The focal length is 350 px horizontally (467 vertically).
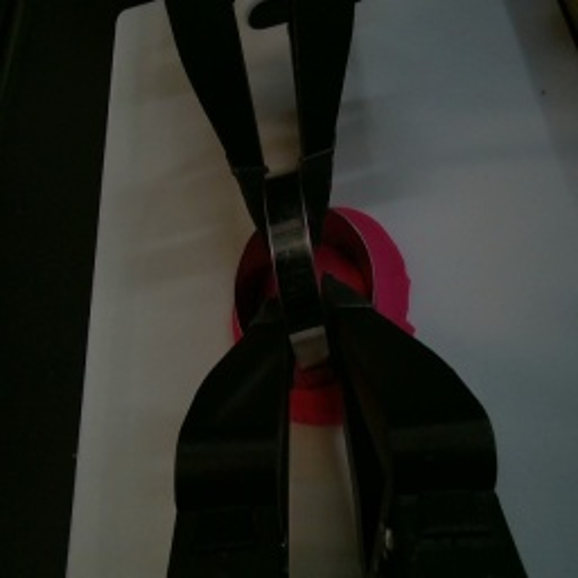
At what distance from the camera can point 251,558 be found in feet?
0.211

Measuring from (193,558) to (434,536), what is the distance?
0.146 ft

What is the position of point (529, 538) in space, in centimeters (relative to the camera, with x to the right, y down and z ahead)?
(8.1, 6.2, 11.7)

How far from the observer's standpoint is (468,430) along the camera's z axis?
0.234ft

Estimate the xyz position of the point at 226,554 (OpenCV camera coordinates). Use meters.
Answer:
(-0.011, 0.036, 0.064)

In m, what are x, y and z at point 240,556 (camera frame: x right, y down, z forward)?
(-0.008, 0.037, 0.064)

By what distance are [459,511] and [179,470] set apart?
0.055 m

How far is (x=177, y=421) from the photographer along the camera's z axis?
0.138 metres

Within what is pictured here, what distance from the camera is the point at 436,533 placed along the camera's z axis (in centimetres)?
6.5

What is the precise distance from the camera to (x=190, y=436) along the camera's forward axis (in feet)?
0.239

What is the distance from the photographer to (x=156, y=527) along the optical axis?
0.132m

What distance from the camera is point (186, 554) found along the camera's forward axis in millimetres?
65

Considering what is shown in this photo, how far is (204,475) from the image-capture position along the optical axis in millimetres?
70

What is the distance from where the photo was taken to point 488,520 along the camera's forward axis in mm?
66
